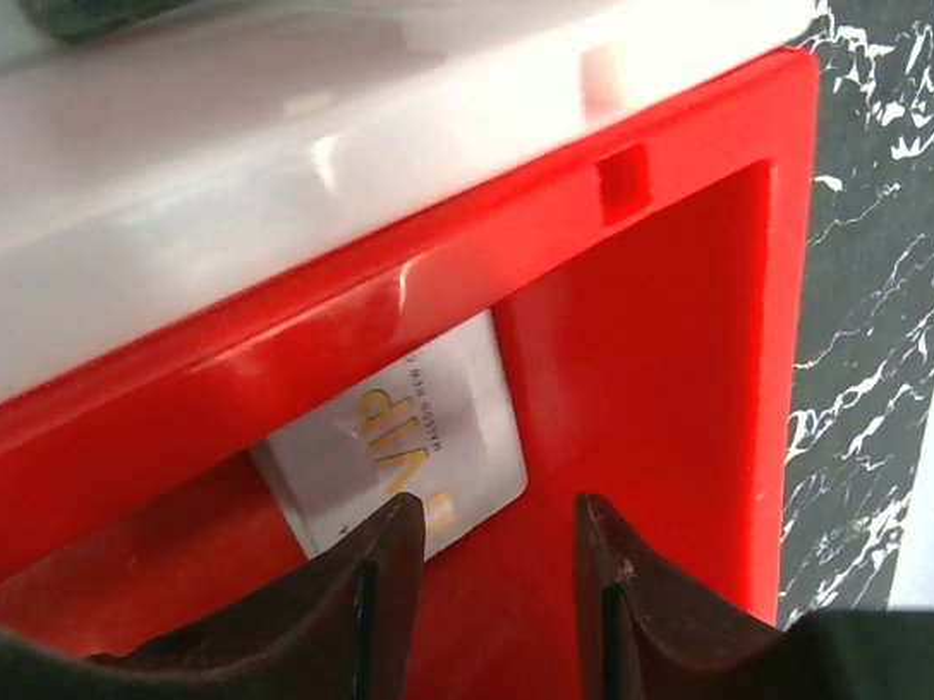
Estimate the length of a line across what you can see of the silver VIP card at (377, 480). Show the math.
Real span ≈ 5.6 cm
Edge pixels: (292, 530), (510, 403)
Apparent span = √((510 − 292)² + (530 − 403)²) = 252 px
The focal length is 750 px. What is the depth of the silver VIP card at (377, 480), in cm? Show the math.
Distance = focal length × real span ÷ apparent span = 750 × 5.6 ÷ 252 = 16.7 cm
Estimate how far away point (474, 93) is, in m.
0.064
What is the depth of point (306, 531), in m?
0.156
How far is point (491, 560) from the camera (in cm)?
18.5
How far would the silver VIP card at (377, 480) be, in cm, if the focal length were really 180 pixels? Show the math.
Distance = focal length × real span ÷ apparent span = 180 × 5.6 ÷ 252 = 4.0 cm
